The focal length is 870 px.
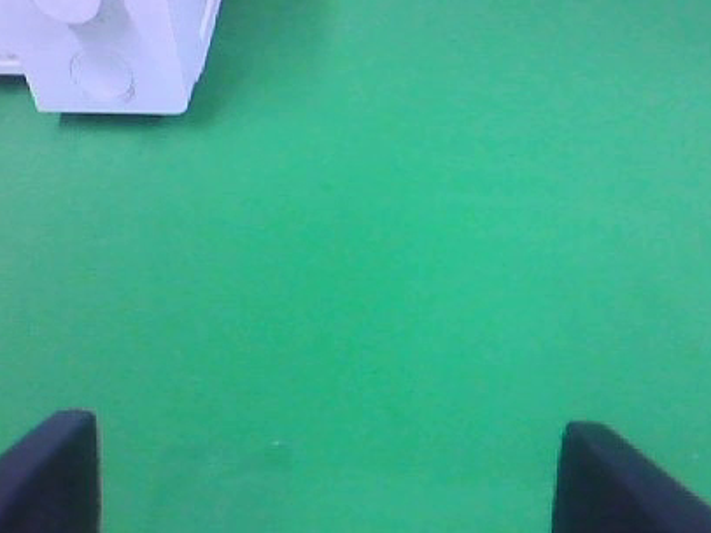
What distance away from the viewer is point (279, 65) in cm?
56.2

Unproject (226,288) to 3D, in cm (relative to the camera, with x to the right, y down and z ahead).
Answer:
(-6.6, 1.1, 44.6)

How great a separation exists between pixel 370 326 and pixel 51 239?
0.18 metres

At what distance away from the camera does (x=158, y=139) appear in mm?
520

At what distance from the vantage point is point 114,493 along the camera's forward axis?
14.84 inches

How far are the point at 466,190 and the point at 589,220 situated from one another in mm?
68

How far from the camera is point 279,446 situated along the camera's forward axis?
39.0cm

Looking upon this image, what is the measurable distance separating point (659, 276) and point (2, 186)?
36.1 cm

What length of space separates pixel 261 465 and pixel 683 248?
9.63 inches

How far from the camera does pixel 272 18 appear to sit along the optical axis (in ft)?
1.95

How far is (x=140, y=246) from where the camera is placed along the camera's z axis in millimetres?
466

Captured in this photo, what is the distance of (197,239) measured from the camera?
46.8 cm

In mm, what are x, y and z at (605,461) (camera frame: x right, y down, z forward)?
(31, 24, 111)

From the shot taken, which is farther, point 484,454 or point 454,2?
point 454,2

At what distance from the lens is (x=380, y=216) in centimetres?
47.7

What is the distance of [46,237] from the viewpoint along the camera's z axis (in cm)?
47.1

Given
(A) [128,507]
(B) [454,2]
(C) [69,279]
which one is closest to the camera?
(A) [128,507]

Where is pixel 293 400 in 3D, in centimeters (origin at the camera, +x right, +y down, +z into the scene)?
(-2.9, 6.2, 40.4)

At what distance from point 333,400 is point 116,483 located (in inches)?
3.99

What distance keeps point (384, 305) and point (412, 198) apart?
76 mm

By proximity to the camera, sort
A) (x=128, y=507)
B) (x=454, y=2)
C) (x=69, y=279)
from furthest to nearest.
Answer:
(x=454, y=2)
(x=69, y=279)
(x=128, y=507)

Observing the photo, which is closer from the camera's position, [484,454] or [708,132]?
[484,454]
